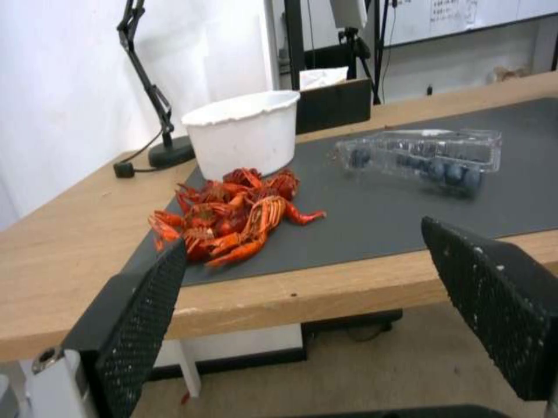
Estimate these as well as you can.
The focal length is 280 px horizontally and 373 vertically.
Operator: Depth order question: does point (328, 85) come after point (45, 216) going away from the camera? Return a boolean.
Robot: True
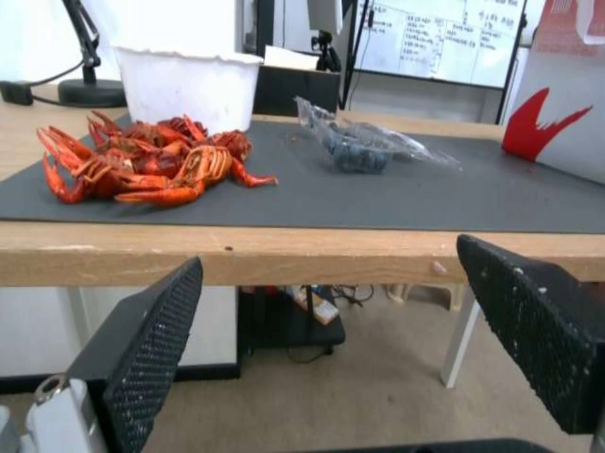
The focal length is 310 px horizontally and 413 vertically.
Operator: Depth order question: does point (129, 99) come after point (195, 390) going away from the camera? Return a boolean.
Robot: False
